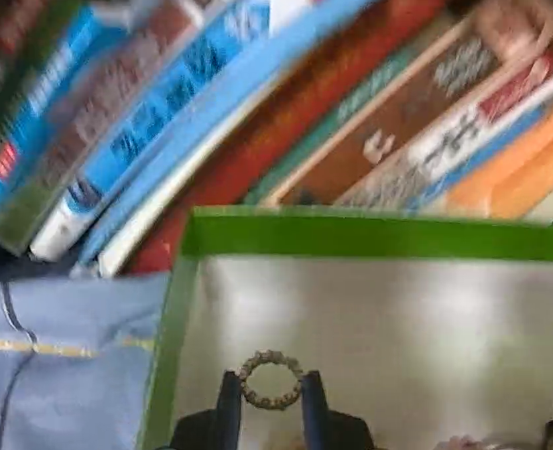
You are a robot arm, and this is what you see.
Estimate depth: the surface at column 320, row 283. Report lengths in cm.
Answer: Roughly 24.6 cm.
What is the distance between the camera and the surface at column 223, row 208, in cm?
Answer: Roughly 21.5 cm.
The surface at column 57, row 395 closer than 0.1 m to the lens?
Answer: No.
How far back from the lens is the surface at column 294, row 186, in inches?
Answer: Roughly 8.4 in.
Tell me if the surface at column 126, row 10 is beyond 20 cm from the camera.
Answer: No.
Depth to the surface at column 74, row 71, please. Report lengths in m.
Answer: Roughly 0.140 m.
